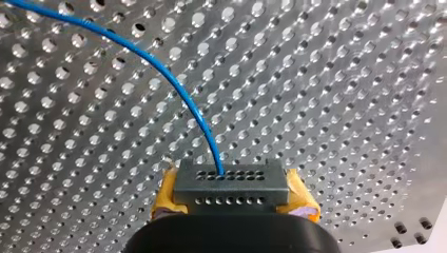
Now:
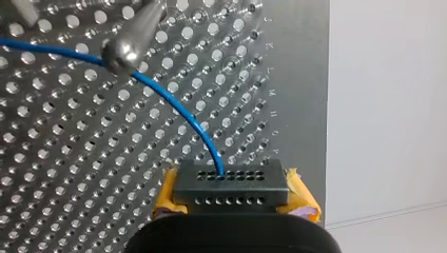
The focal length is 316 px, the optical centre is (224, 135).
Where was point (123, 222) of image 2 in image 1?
[238, 57]
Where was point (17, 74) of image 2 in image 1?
out of view
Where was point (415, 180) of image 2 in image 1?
out of view
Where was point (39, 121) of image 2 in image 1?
out of view
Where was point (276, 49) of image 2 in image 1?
out of view
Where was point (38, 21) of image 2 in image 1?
out of view
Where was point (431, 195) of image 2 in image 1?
out of view
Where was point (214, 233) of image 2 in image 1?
on the gripper
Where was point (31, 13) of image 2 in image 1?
out of view
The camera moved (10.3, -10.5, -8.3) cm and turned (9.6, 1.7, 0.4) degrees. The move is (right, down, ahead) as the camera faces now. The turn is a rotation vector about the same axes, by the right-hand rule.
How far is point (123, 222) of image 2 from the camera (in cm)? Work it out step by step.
Match in image 1: (238, 57)
Lens distortion: small
Without the rotation = (238, 57) rotated by (-9.6, -1.7, -0.4) degrees = (228, 111)
Parallax in y = 111 - 222 = -111 px
Pixels from centre = 111 - 135 = -24 px
Depth = (focal length · move down - pixels from centre · move ahead) / parallax = (316 · (-10.5) - (-24) · (-8.3)) / (-111) = (-3318 - 199.2) / (-111) = -3517.2 / (-111) = 31.7 cm
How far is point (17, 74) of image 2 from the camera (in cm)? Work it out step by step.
Match in image 1: out of view, so can't triangulate
Depth by eye ≈ 24.3 cm
